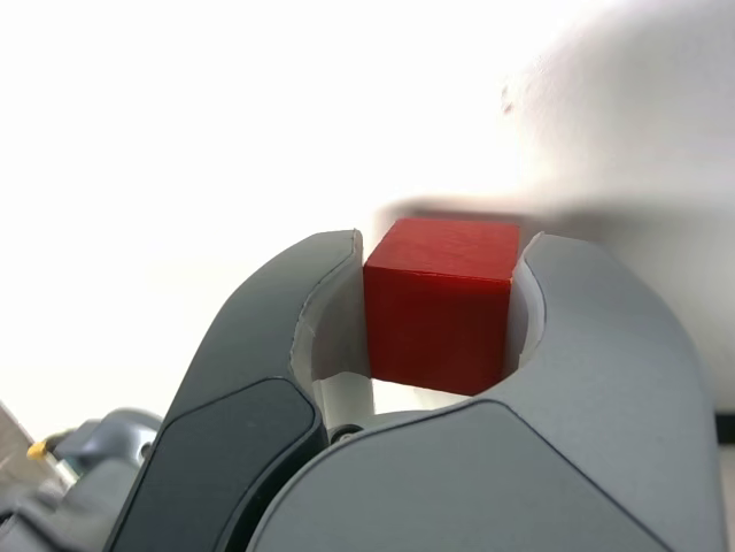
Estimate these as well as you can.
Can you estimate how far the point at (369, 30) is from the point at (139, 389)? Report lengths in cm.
26.6 cm

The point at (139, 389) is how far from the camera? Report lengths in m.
0.299 m

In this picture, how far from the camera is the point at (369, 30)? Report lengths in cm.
14.5 cm

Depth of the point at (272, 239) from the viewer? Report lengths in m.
0.200 m

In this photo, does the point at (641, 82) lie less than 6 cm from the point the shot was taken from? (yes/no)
No

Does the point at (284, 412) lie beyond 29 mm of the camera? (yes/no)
Yes

